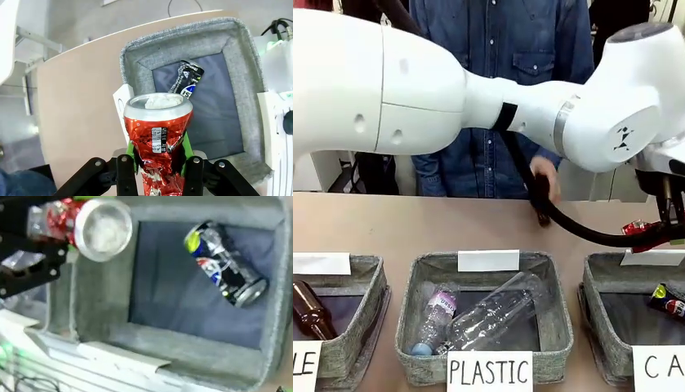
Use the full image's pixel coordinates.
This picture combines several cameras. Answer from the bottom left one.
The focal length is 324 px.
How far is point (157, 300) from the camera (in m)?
0.49
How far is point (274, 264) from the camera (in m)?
0.39
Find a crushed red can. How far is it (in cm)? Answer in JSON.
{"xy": [81, 222], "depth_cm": 22.3}
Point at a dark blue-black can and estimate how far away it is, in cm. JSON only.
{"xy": [225, 264], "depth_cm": 39.0}
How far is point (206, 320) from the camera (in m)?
0.46
